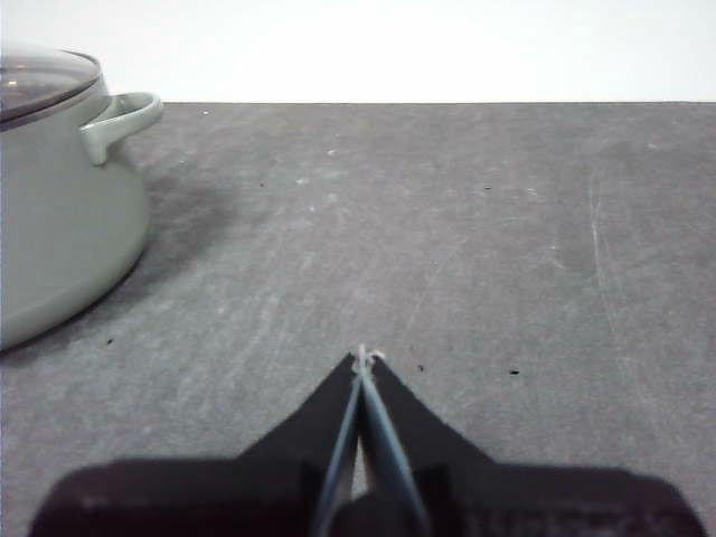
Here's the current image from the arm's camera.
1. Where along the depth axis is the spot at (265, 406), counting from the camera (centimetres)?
27.2 cm
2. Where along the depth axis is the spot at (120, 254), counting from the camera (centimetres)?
33.7 cm
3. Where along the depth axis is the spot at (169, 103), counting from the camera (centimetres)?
75.9 cm
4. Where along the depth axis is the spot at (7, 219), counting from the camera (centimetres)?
26.7 cm
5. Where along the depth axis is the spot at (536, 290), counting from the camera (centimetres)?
34.9 cm
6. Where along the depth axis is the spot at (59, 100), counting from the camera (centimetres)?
28.5 cm
